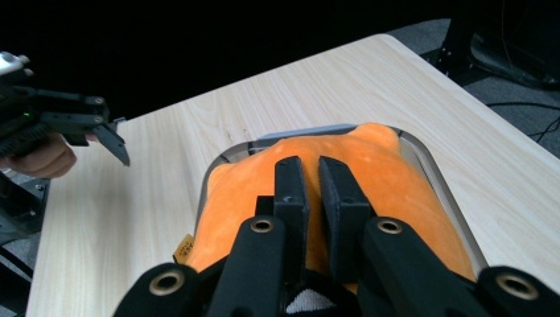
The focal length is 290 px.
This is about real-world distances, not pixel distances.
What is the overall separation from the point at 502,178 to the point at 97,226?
1.587 feet

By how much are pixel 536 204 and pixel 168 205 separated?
0.414 meters

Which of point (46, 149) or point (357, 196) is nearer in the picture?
point (357, 196)

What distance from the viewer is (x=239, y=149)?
227 millimetres

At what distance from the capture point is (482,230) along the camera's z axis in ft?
0.948

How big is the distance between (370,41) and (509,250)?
0.395 meters

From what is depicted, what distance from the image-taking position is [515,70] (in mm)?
1324

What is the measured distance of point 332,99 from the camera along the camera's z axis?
1.441 feet

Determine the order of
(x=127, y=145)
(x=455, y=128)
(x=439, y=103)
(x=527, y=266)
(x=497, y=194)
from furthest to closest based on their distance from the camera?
(x=127, y=145), (x=439, y=103), (x=455, y=128), (x=497, y=194), (x=527, y=266)

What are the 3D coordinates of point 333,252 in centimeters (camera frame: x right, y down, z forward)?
(1.5, 2.6, 8.0)

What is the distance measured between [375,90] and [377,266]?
417 millimetres

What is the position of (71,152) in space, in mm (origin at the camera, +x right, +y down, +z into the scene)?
(-229, -8, 314)

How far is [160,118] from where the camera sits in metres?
0.467

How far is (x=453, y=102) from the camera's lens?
1.324ft

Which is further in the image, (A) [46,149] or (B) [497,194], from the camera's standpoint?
(B) [497,194]

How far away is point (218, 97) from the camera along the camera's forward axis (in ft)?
1.571

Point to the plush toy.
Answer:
(398, 178)

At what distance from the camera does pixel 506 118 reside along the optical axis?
125.6 centimetres
